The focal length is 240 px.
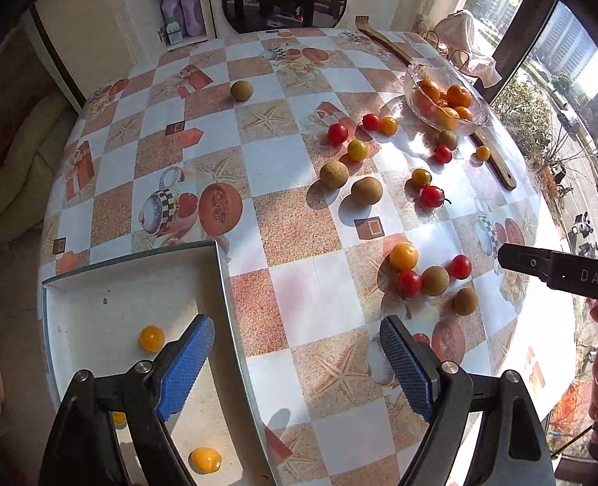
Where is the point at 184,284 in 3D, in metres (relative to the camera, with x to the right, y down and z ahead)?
(-0.094, 0.034, 0.183)

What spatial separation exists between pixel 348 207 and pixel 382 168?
0.063 meters

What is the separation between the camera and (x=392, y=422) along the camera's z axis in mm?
154

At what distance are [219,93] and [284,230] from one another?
0.704ft

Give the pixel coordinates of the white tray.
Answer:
[78,298]

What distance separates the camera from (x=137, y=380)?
59mm

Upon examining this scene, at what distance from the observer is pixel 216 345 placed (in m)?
0.169

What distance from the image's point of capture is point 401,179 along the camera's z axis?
227 millimetres

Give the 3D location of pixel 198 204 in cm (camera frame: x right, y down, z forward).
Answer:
(-9.2, -3.6, 20.9)

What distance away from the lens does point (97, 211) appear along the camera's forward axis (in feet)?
0.664

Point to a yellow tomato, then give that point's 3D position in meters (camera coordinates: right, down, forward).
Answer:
(403,256), at (0.085, 0.010, 0.183)

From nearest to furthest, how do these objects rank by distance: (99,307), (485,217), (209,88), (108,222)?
(99,307), (108,222), (485,217), (209,88)

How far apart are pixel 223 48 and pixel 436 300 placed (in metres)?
0.480

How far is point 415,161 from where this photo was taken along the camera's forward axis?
0.778ft

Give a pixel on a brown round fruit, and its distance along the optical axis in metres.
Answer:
(434, 280), 0.174 metres

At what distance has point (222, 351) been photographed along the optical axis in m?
0.168

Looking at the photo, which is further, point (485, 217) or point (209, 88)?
point (209, 88)

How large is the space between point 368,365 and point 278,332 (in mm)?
77

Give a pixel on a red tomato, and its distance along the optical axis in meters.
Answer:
(407,283), 0.177 meters

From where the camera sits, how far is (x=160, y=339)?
0.513ft

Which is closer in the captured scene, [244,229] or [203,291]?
[203,291]
